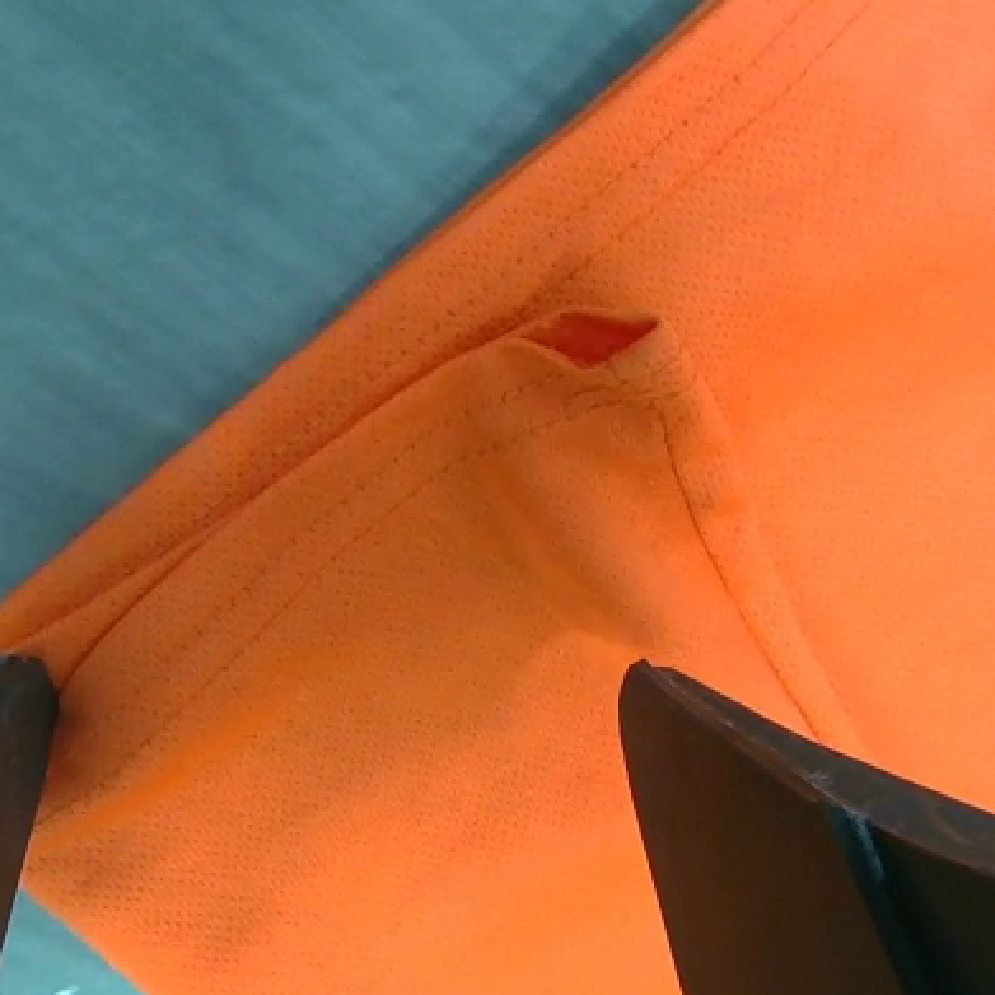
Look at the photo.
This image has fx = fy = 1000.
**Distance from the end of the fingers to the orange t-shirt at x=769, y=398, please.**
88 millimetres from the fingertips.

